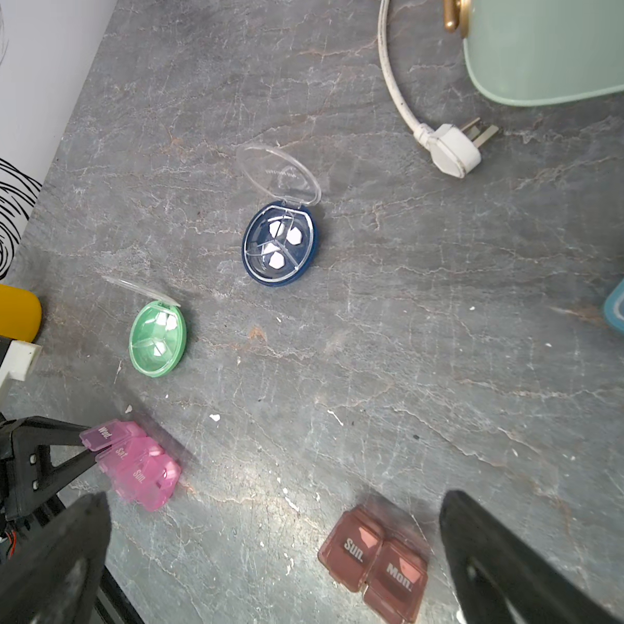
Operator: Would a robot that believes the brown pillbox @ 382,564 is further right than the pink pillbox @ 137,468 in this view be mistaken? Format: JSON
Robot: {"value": "no"}
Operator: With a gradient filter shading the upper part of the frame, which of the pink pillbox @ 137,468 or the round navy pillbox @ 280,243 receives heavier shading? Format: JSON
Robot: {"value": "the round navy pillbox"}
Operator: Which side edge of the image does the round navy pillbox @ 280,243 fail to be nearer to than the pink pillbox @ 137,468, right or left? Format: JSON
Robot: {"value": "left"}
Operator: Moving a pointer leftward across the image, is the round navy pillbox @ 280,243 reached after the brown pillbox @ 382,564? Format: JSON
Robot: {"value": "yes"}
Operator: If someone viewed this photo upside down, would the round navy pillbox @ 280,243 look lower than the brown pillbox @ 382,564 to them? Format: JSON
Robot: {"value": "yes"}
